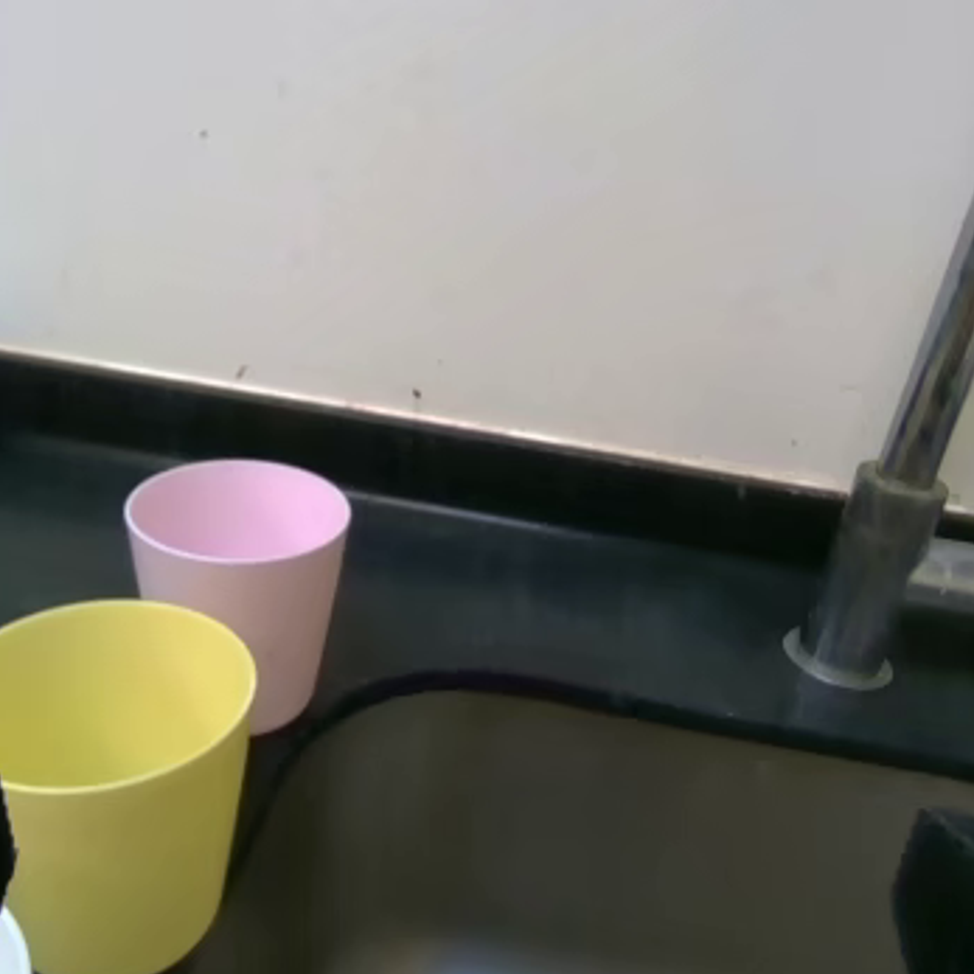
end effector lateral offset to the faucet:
right: 17.7 cm
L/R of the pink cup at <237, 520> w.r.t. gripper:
left
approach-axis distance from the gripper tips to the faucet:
25.5 cm
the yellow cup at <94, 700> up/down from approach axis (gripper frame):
down: 9.6 cm
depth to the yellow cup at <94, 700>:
26.5 cm
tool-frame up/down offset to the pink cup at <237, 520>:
down: 9.2 cm
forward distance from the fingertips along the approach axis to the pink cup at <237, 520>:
23.6 cm
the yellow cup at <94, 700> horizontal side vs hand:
left
